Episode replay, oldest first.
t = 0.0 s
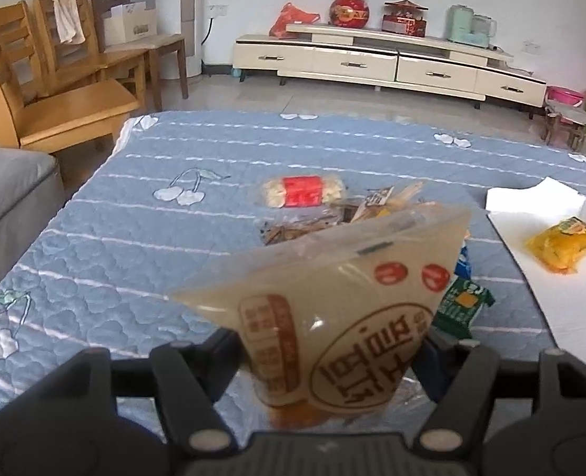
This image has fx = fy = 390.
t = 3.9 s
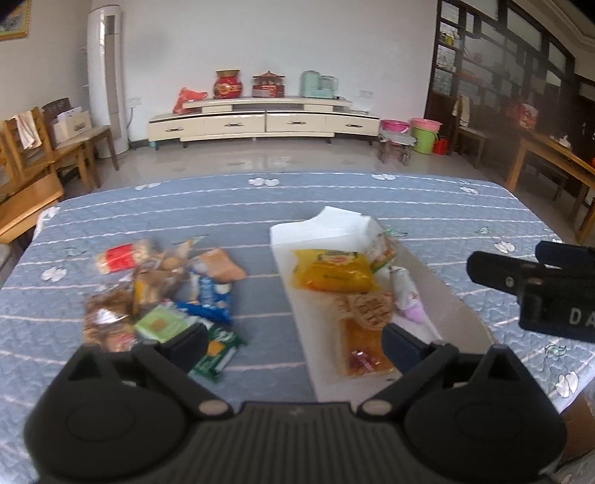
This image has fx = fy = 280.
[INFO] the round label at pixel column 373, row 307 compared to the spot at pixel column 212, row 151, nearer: the round label at pixel column 373, row 307
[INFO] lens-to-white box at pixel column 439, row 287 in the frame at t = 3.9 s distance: 0.29 metres
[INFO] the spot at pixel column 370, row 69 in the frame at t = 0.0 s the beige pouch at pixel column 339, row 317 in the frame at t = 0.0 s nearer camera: the beige pouch at pixel column 339, row 317 in the frame at t = 0.0 s
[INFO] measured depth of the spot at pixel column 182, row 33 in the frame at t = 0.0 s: 2.28 metres
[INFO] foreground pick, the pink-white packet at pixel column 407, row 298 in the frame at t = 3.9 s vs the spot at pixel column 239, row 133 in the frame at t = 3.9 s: the pink-white packet at pixel column 407, row 298 in the frame at t = 3.9 s
